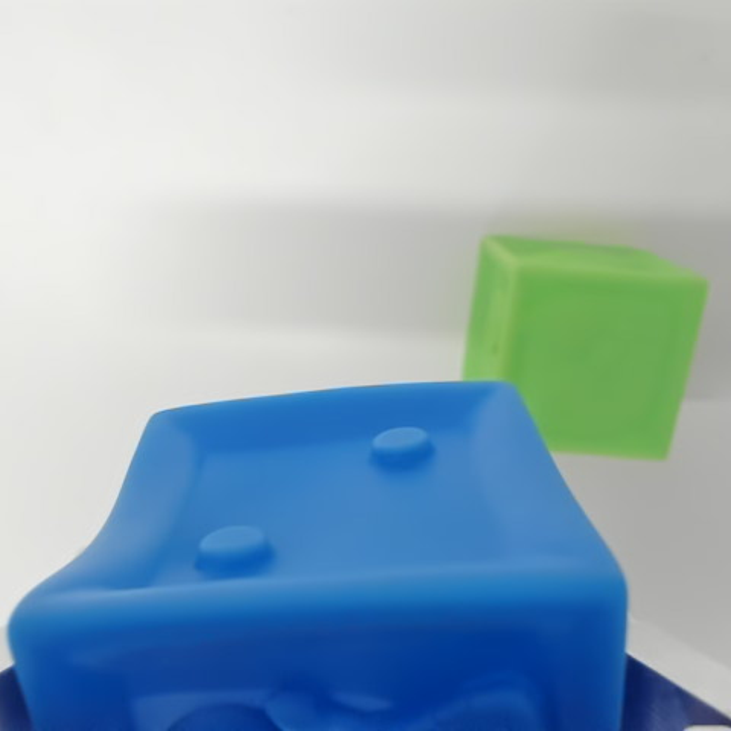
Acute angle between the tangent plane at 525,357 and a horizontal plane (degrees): 3°
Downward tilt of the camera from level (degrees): 74°
